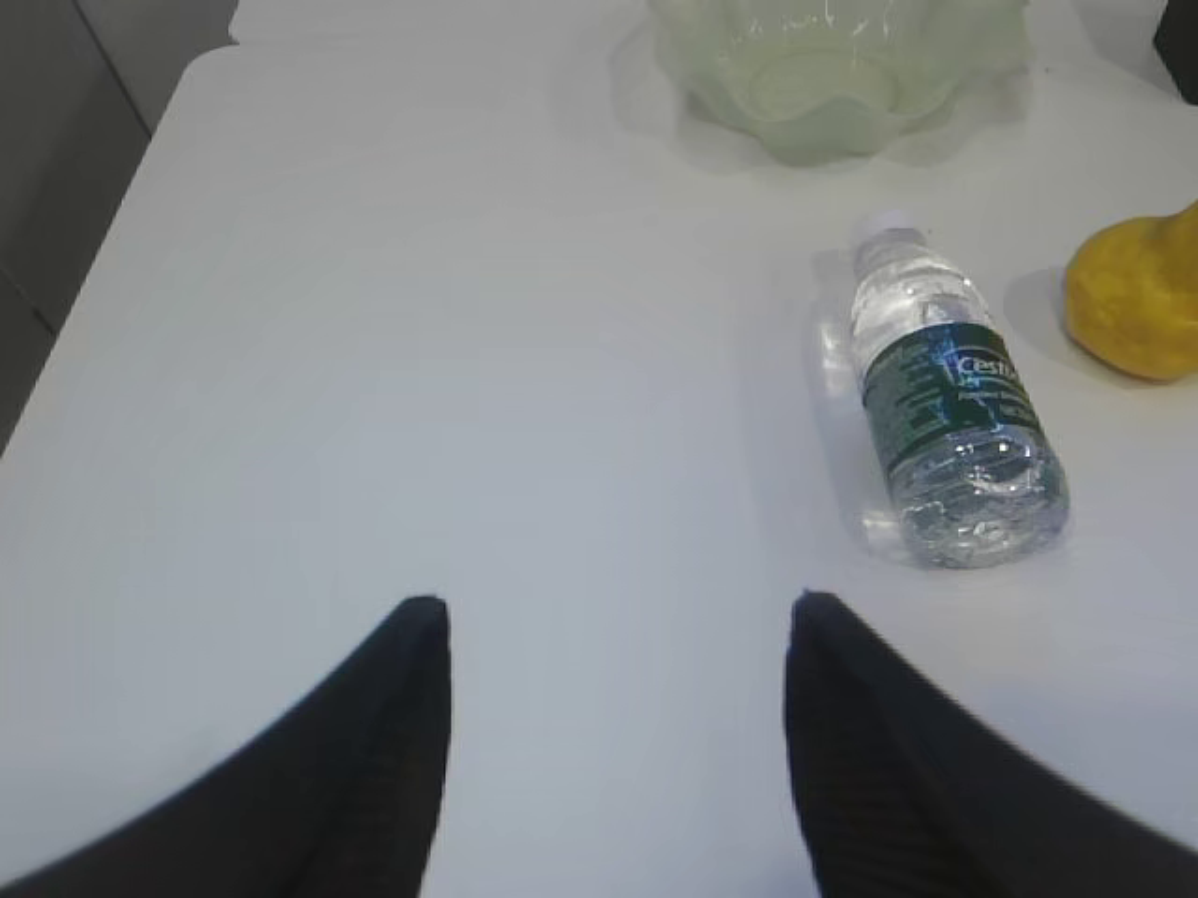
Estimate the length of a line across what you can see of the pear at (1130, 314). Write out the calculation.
Physical size ≈ 6.8 cm
Opposite edges: (1130, 219), (1130, 375)
Size in pixels = 375 - 219 = 156 px
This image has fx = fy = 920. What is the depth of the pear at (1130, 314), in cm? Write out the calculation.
Distance from the camera = focal length * physical size / size in pixels = 920 * 6.8 / 156 = 40.1 cm
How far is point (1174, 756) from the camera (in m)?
0.324
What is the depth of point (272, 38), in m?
0.671
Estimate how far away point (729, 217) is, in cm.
51.5
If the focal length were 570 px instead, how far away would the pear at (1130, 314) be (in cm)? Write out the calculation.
Distance from the camera = focal length * physical size / size in pixels = 570 * 6.8 / 156 = 24.8 cm
